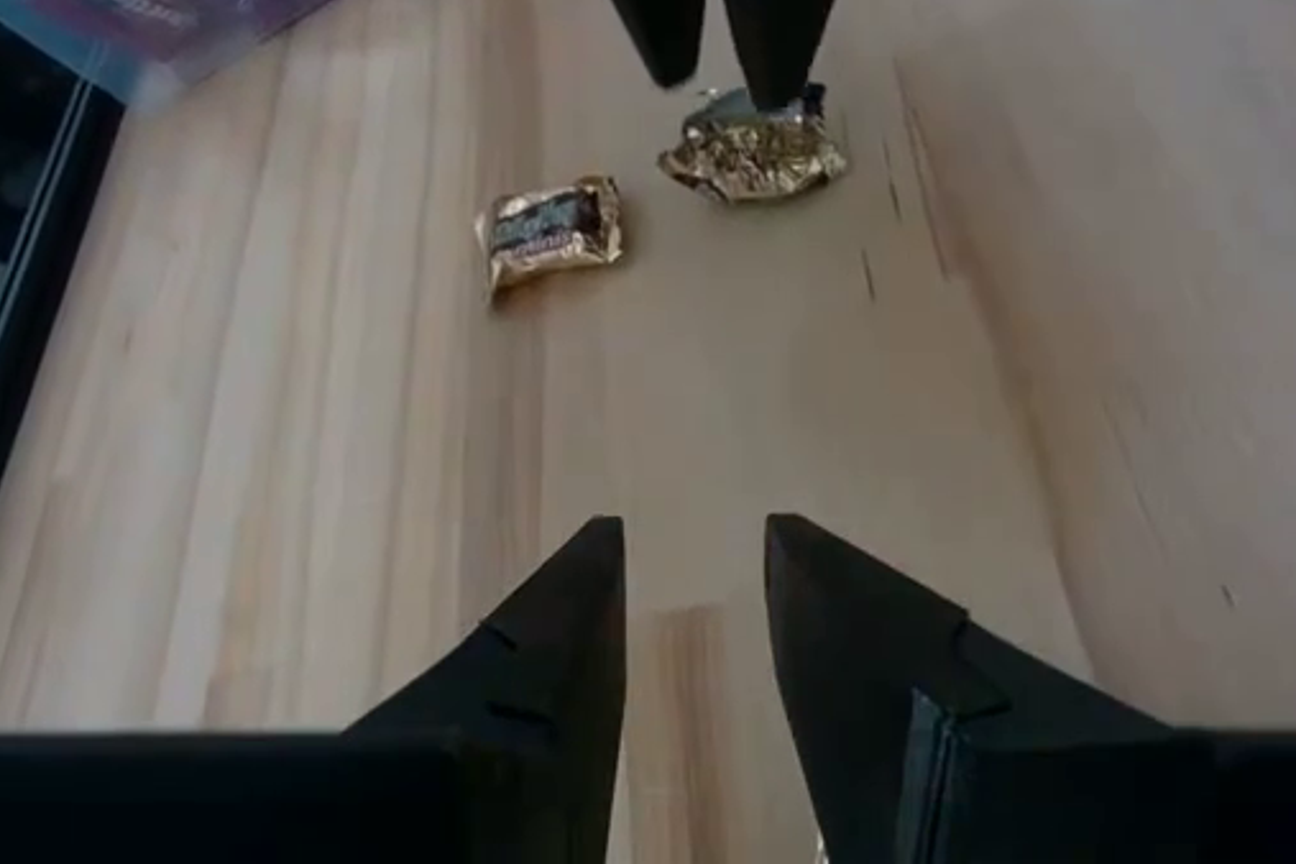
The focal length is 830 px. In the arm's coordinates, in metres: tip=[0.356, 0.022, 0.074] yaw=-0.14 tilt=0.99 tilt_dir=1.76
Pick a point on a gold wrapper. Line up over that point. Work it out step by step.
Gold wrapper: pixel (752, 157)
Spot straight below the gripper: (825, 682)
Offset right in the picture ~ 0.005 m, ignoring height (the point only appears left of the landing spot because of the viewpoint)
Offset up in the picture ~ 0.130 m
Picture right, in the arm's axes = (cos(yaw), sin(yaw)) = (cos(-0.14), sin(-0.14)) = (0.990, -0.140)
Picture up, in the arm's axes = (-sin(yaw), cos(yaw)) = (0.140, 0.990)
Move = offset right * picture right + offset up * picture up = 0.005 * (0.990, -0.140) + 0.130 * (0.140, 0.990) = (0.023, 0.128) m
New position = tip + move = (0.356, 0.022) + (0.023, 0.128) = (0.379, 0.150) m
Length of the move = sqrt(0.023**2 + 0.128**2) = 0.130 m
Lined up to begin with (within 0.02 m)? 0.130 >= 0.02, so no
